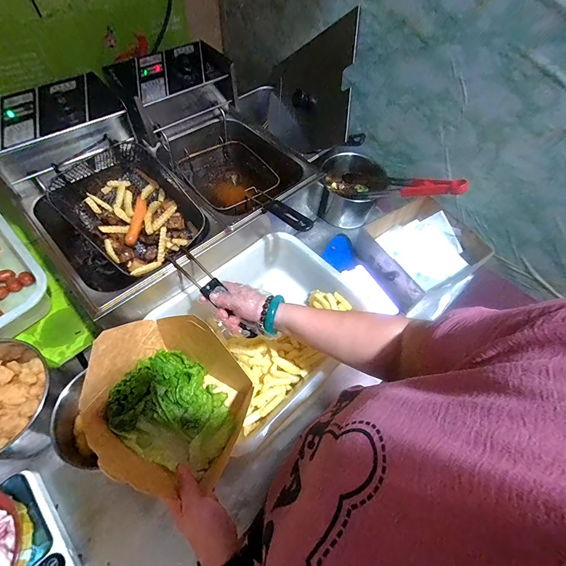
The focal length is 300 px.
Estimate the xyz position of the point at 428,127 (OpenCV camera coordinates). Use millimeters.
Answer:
(326, -350, 664)

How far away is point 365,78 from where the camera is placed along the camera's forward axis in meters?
0.70

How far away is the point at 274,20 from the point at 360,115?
37.3 centimetres

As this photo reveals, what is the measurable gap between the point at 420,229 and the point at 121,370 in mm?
705

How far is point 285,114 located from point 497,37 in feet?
1.75

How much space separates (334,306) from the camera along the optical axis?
2.004ft

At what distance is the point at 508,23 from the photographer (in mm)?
485

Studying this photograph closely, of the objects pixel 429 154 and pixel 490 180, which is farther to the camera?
pixel 429 154

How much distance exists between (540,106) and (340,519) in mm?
690

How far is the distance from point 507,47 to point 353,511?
716 millimetres

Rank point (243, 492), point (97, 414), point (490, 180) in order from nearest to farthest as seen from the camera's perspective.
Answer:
1. point (97, 414)
2. point (243, 492)
3. point (490, 180)

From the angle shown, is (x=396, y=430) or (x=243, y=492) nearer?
(x=396, y=430)

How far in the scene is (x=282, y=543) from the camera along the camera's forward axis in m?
0.25

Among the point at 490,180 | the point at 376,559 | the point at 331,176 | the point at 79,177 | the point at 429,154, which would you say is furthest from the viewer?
the point at 331,176

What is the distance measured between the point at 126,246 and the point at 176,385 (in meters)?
0.30

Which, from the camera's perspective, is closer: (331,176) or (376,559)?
(376,559)

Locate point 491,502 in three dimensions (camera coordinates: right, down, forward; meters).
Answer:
(0.113, 0.118, 0.160)

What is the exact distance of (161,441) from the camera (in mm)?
405

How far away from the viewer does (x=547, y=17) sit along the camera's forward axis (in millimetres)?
450

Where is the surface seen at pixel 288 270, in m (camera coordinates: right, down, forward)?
(0.014, -0.029, 0.692)

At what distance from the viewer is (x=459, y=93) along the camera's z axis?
58.7 centimetres

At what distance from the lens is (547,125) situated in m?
0.51

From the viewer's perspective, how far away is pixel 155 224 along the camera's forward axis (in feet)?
1.95
